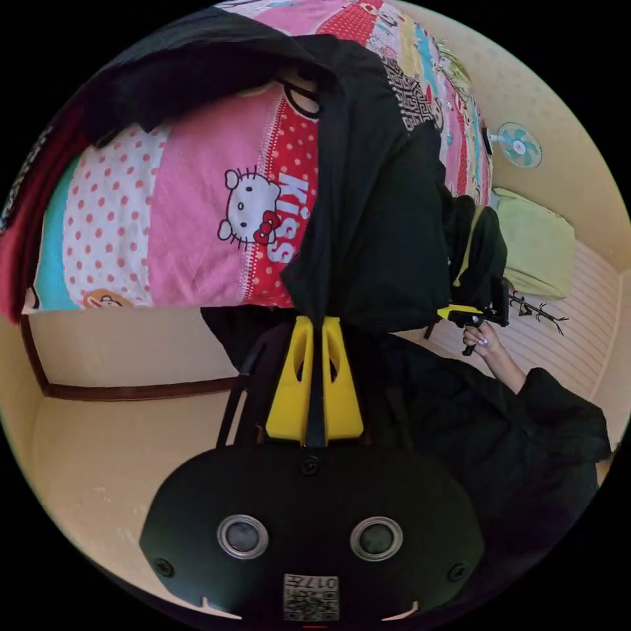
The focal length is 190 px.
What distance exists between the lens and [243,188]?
0.564 feet

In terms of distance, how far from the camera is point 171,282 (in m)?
0.18

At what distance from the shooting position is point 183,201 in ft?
0.46

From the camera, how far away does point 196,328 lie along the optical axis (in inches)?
32.62

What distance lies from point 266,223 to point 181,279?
0.12 m

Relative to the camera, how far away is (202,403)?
34.50 inches

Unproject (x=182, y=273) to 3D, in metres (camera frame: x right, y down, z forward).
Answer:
(-0.161, -0.058, 0.180)

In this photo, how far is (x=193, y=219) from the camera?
0.518 ft

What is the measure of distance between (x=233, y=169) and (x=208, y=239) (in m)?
0.09

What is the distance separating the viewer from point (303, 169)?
0.20 meters

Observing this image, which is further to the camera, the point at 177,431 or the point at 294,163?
the point at 177,431

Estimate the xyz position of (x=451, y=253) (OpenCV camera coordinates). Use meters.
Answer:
(0.484, -0.250, 0.544)

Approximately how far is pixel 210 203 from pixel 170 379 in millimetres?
1110

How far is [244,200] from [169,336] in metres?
0.91

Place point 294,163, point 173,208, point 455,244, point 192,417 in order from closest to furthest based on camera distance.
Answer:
point 173,208 → point 294,163 → point 455,244 → point 192,417

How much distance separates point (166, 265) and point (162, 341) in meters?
0.87

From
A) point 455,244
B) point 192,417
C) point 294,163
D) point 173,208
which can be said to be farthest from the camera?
point 192,417

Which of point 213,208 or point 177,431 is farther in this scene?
point 177,431

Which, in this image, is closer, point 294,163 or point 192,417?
point 294,163

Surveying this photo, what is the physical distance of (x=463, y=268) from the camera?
0.54m

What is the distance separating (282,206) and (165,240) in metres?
0.15

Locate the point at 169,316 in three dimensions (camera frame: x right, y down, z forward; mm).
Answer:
(-714, -29, 725)

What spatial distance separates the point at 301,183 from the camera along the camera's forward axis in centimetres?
20.9
